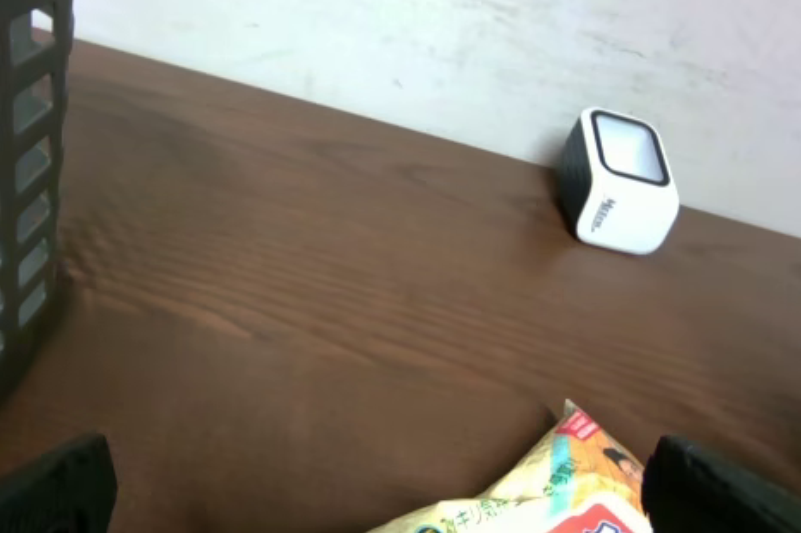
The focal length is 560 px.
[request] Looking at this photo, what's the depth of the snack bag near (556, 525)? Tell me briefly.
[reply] Estimated at 22.2cm.
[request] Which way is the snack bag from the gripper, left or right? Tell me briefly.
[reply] From what I can see, right.
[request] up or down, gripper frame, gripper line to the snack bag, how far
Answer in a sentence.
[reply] Nudge it 11.8cm down.
